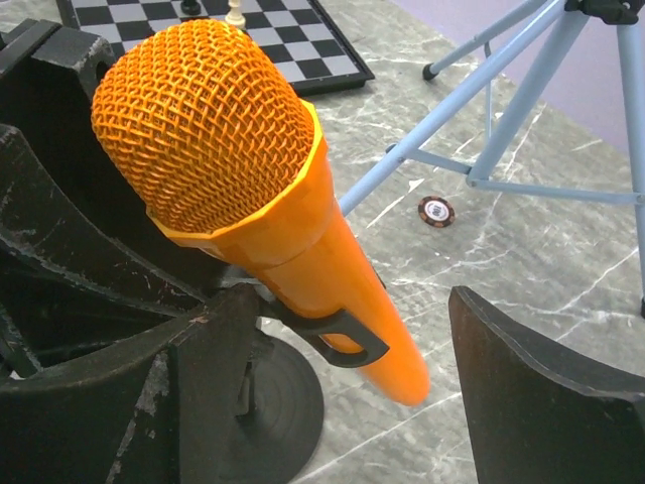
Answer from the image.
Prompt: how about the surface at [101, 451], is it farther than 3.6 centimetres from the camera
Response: yes

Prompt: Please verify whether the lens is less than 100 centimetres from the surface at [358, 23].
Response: yes

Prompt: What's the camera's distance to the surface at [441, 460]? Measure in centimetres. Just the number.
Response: 32.1

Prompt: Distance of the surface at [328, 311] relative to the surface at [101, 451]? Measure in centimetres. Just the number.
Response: 9.1

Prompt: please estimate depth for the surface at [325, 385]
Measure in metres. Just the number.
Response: 0.343

